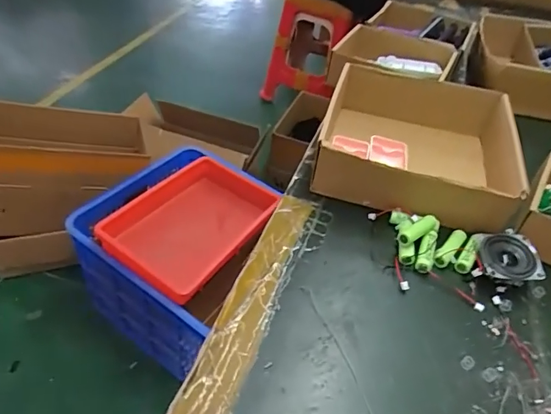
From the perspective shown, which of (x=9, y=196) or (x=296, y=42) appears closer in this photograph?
(x=9, y=196)

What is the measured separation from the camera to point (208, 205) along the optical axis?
3.348 feet

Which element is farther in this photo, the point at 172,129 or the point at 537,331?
the point at 172,129

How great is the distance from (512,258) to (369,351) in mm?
175

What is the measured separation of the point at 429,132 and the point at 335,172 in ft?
0.730

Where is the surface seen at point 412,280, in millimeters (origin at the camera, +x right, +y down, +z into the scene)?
(131, 70, 417)

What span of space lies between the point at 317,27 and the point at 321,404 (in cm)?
167.5

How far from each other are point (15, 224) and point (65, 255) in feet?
0.489

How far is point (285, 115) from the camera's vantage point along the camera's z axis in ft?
4.756

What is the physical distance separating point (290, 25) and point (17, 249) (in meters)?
1.204

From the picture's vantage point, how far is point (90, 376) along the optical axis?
3.270 ft

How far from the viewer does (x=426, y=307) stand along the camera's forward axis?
397 mm

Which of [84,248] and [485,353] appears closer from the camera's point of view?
[485,353]

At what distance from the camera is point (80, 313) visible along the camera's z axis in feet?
3.483

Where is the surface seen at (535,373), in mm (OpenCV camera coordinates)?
(212, 136, 356)

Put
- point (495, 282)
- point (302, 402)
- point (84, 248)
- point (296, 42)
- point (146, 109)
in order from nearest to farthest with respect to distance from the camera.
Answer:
point (302, 402), point (495, 282), point (84, 248), point (146, 109), point (296, 42)

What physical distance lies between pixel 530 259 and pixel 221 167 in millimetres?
760

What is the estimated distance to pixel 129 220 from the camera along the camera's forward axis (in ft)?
2.974

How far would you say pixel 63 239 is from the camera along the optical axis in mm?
1086

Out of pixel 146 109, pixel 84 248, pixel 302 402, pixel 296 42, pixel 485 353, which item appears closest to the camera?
pixel 302 402

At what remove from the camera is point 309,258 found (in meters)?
0.423

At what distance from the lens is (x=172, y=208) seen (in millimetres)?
1011

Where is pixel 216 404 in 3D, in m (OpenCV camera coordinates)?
(-0.043, 0.145, 0.317)
